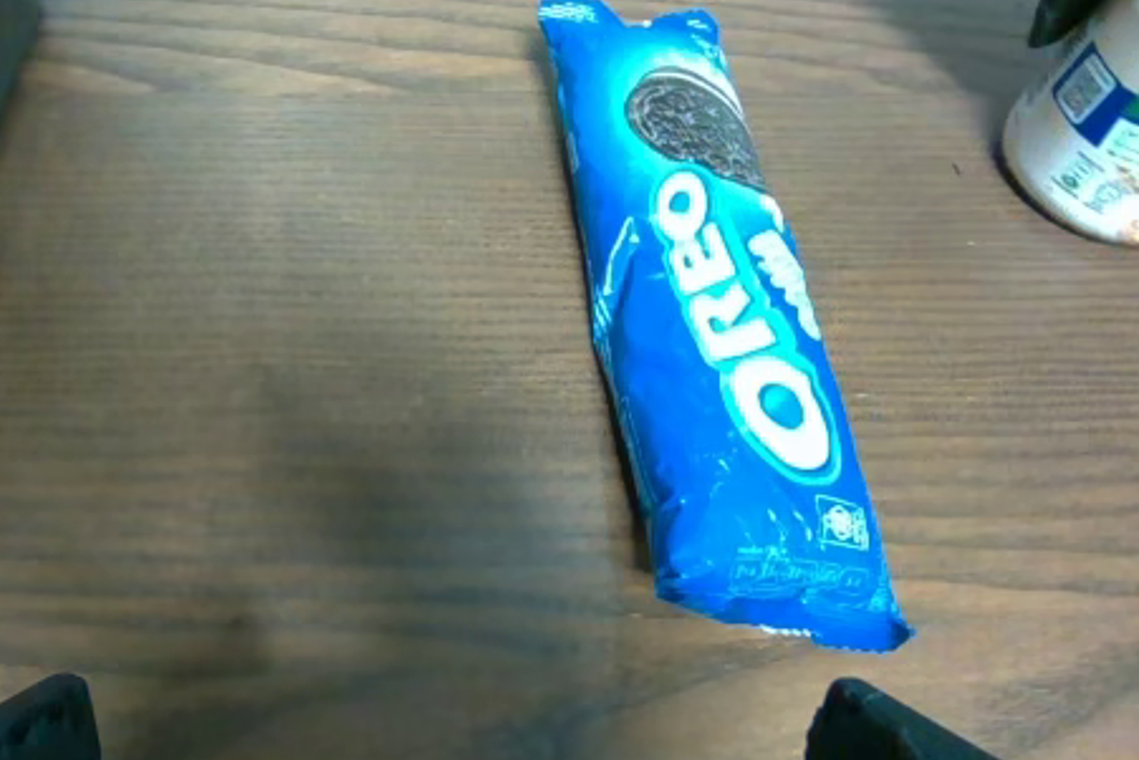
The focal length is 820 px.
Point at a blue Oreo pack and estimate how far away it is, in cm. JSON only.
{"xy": [708, 342], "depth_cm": 19.2}
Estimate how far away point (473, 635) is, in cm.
18.2
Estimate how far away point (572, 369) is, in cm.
21.6
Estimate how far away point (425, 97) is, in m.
0.261
